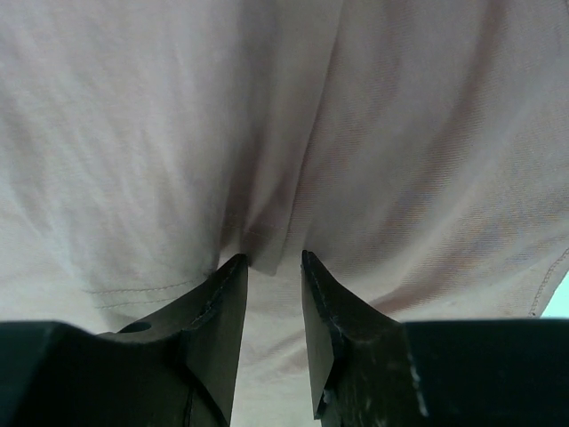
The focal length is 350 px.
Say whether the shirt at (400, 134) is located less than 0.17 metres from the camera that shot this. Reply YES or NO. YES
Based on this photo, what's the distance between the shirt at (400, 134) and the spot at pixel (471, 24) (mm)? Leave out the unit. 35
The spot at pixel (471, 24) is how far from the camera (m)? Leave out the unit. 0.10
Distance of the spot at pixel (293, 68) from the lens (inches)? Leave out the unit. 4
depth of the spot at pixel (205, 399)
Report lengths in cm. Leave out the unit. 8
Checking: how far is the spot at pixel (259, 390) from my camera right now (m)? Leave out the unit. 0.21
